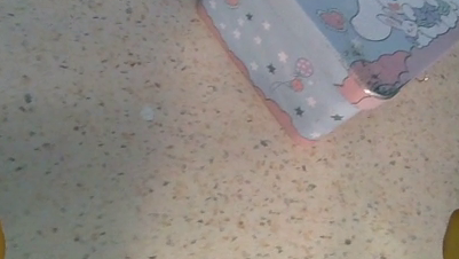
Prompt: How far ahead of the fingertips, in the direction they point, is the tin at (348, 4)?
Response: 17.2 centimetres.

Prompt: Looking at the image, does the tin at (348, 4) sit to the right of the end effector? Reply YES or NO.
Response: YES.

